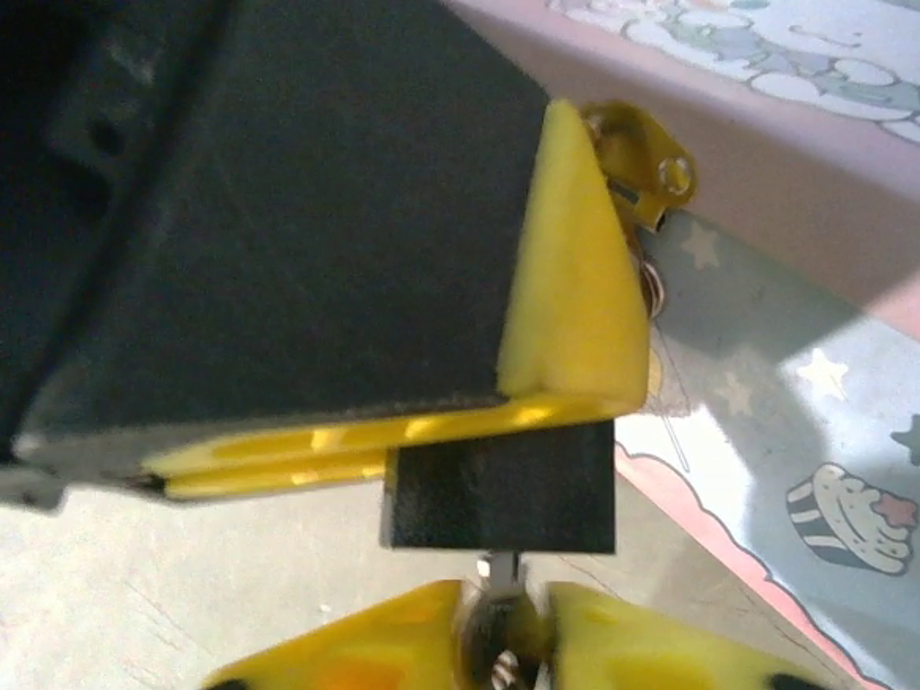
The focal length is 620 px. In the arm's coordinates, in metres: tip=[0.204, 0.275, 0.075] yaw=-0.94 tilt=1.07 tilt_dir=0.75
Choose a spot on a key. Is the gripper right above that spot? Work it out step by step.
Key: at (504, 671)
Spot straight below the gripper: (506, 613)
Error right in the image ~ 0.002 m
Error up in the image ~ -0.010 m
Image right, in the arm's axes = (cos(yaw), sin(yaw)) = (cos(-0.94), sin(-0.94)) = (0.590, -0.808)
Image up, in the arm's axes = (-sin(yaw), cos(yaw)) = (0.808, 0.590)
Move = error right * image right + error up * image up = 0.002 * (0.590, -0.808) + (-0.010) * (0.808, 0.590) = (-0.007, -0.008) m
New position = tip + move = (0.204, 0.275) + (-0.007, -0.008) = (0.197, 0.267) m
Length of the move = sqrt((-0.007)**2 + (-0.008)**2) = 0.011 m
Lined up (within 0.02 m)? 0.011 < 0.02, so yes
